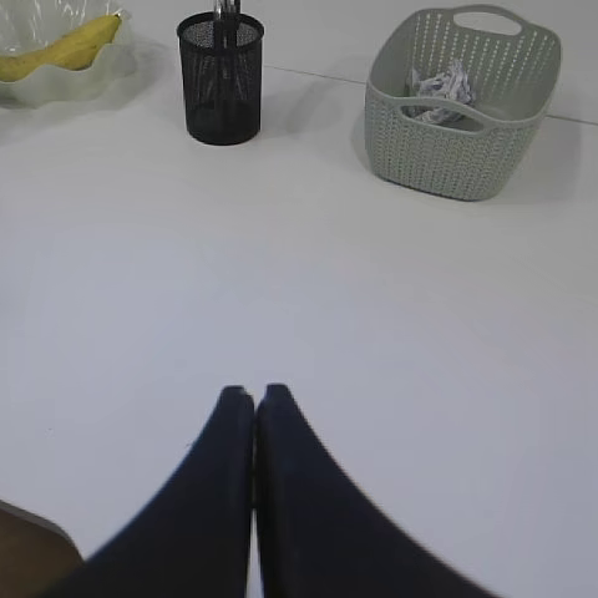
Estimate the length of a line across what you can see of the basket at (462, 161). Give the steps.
True size ≈ 15.7 cm
Opposite edges: (371, 69), (538, 125)
Size in the image = sqrt((538 - 371)^2 + (125 - 69)^2) = 176 px
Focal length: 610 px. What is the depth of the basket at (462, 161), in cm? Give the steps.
Distance = focal length * true size / size in the image = 610 * 15.7 / 176 = 54.4 cm
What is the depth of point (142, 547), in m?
0.07
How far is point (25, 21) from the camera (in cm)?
78.4
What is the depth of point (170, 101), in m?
0.68
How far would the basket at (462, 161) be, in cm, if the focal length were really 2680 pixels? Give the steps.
Distance = focal length * true size / size in the image = 2680 * 15.7 / 176 = 239.1 cm
